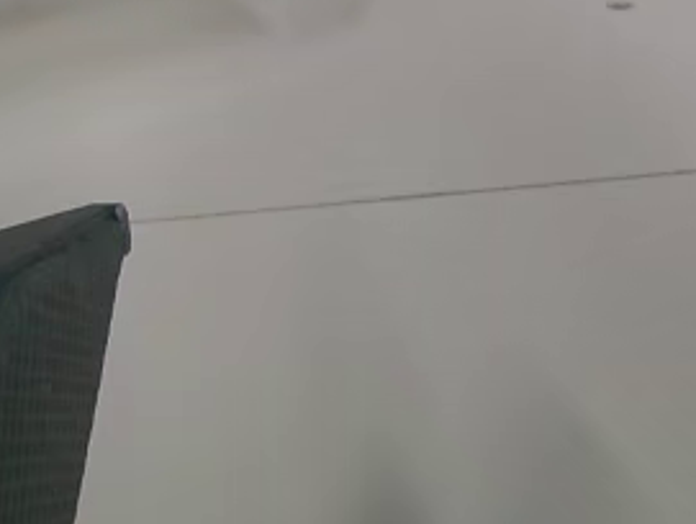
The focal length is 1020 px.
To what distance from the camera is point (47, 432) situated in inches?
3.26

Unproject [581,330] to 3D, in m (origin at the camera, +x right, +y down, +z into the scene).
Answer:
(0.048, 0.014, 0.210)

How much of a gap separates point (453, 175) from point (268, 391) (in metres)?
0.082

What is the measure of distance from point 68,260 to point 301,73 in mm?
209

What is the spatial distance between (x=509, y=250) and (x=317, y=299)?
4.6 cm

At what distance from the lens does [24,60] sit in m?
0.297

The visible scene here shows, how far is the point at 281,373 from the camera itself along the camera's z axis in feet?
0.664

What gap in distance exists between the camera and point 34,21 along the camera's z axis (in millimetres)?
311

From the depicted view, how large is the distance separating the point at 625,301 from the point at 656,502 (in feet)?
0.170

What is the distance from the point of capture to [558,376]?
200 millimetres

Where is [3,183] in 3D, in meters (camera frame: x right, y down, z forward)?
(-0.086, -0.020, 0.256)

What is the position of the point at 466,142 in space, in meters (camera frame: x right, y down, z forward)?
(0.031, -0.032, 0.264)

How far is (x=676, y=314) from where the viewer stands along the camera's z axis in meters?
0.212

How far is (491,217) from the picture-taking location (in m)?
0.240

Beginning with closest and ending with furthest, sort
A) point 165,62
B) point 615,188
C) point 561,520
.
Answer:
1. point 561,520
2. point 615,188
3. point 165,62

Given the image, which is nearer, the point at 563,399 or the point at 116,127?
the point at 563,399

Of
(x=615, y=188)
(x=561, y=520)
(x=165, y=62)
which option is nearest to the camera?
(x=561, y=520)

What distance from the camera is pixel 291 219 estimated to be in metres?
0.241

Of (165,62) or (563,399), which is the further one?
(165,62)

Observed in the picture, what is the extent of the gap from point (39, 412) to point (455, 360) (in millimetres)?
131

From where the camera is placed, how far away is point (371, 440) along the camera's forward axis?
0.622 ft

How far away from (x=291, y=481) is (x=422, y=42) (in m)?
0.164

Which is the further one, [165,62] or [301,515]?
[165,62]
